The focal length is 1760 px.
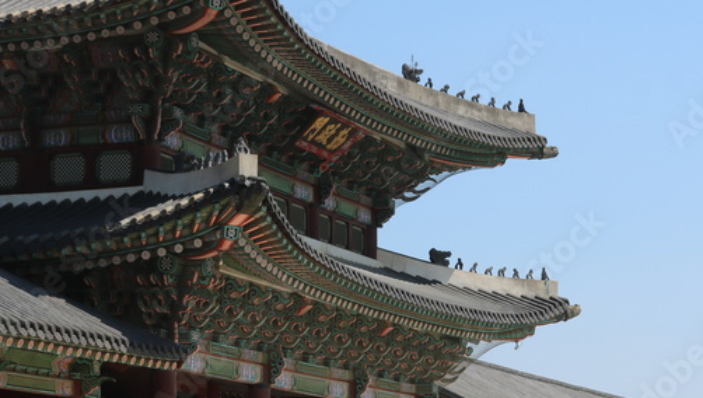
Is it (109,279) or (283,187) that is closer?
(109,279)

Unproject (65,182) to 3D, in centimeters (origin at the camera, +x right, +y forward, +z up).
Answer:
(-472, 2911, 26)

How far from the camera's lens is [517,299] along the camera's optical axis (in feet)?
129

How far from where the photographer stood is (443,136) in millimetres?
36619

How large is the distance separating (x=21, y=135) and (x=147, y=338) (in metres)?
5.14

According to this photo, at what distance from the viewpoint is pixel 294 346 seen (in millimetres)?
31200

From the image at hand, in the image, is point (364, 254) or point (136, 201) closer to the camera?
point (136, 201)

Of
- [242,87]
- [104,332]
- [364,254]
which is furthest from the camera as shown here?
[364,254]

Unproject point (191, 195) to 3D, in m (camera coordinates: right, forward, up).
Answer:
(-2.43, 26.73, 0.05)

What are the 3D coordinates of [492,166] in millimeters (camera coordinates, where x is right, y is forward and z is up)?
(3163, 39654, 738)

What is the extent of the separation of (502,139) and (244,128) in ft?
29.7

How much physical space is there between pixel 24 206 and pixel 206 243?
172 inches

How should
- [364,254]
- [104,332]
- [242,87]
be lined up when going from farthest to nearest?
1. [364,254]
2. [242,87]
3. [104,332]

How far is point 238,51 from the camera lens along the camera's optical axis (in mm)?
29013

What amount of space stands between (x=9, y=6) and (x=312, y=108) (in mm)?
6232

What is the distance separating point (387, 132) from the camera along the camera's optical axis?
35.0m

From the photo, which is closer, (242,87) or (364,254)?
(242,87)

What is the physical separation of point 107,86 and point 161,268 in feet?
12.5

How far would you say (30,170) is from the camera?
96.4 feet

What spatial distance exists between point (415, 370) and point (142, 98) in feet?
32.6

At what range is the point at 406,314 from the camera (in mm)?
32312

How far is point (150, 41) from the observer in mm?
27585

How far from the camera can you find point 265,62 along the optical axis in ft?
96.7
